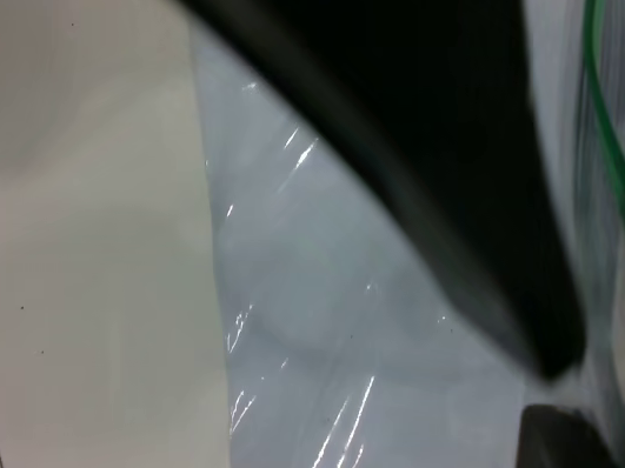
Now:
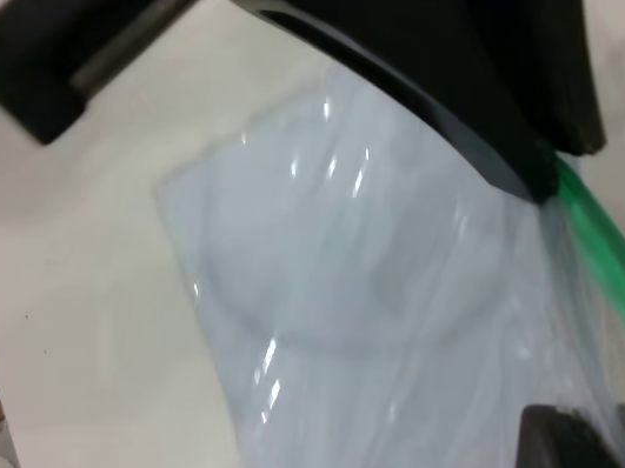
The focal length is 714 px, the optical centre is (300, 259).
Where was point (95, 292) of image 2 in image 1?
[105, 286]
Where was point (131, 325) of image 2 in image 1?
[147, 329]
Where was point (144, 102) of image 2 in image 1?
[173, 62]
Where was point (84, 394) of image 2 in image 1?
[86, 406]
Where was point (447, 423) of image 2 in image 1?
out of view
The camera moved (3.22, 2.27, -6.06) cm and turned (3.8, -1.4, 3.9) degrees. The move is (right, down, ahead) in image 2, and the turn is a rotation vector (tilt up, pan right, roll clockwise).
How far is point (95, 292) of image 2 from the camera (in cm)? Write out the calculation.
Match in image 1: (105, 286)
Lens distortion: small
Without the rotation = (105, 286) rotated by (-3.8, 1.4, -3.9) degrees = (127, 346)
Shift in y = 346 - 292 = 54 px
Pixels from centre = 346 - 259 = 87 px
Depth = (focal length * move down - pixels from centre * move ahead) / shift = (714 * 2.27 - 87 * (-6.06)) / 54 = (1620.78 - (-527.22)) / 54 = 2148 / 54 = 39.8 cm
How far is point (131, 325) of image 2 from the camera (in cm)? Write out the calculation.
Match in image 1: (147, 329)
Lens distortion: small
Without the rotation = (147, 329) rotated by (-3.8, 1.4, -3.9) degrees = (171, 386)
Shift in y = 386 - 325 = 61 px
Pixels from centre = 386 - 259 = 127 px
Depth = (focal length * move down - pixels from centre * move ahead) / shift = (714 * 2.27 - 127 * (-6.06)) / 61 = (1620.78 - (-769.62)) / 61 = 2390.4 / 61 = 39.2 cm
